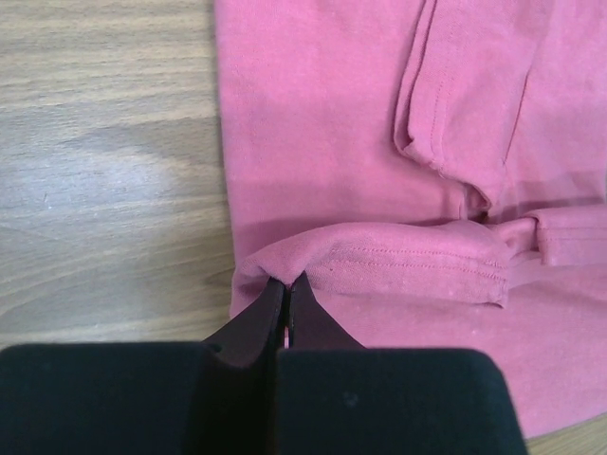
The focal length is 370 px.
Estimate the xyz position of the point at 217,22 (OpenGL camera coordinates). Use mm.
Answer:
(-40, 94, -165)

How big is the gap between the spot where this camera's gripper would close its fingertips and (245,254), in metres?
0.041

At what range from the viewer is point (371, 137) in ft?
0.621

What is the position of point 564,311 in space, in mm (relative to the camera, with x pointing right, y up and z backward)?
(167, -51, -237)

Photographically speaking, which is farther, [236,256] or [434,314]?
[434,314]

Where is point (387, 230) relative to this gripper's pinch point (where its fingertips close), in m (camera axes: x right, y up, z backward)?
(0.042, 0.019, -0.013)

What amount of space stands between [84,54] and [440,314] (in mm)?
218

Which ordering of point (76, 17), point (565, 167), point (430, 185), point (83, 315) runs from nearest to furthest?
point (76, 17), point (83, 315), point (430, 185), point (565, 167)

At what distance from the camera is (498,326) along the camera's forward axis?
8.86 inches

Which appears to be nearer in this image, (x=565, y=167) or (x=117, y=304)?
(x=117, y=304)

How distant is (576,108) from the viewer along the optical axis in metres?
0.223

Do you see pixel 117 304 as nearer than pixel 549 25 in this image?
Yes

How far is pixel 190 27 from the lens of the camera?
0.547ft

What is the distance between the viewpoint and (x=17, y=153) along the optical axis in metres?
0.156

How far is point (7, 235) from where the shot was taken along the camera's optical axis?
0.527 feet

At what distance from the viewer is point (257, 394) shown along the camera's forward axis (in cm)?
5.1

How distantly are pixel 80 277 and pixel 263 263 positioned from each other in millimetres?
94

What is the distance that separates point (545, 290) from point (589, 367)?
0.069m

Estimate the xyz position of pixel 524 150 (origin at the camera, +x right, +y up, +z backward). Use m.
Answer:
(0.126, 0.047, -0.213)

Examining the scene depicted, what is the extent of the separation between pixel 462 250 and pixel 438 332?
6.5 cm

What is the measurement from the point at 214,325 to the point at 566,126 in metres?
0.236

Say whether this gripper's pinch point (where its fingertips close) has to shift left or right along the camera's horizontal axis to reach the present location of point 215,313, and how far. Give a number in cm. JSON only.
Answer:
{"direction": "left", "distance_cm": 4.0}

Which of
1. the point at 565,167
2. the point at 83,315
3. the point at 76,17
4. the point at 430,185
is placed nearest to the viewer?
the point at 76,17

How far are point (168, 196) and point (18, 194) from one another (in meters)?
0.062

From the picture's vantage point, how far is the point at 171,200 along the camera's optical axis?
0.177 m

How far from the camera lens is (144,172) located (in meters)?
0.172

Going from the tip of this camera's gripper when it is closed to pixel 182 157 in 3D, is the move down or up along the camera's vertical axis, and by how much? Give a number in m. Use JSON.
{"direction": "up", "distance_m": 0.054}
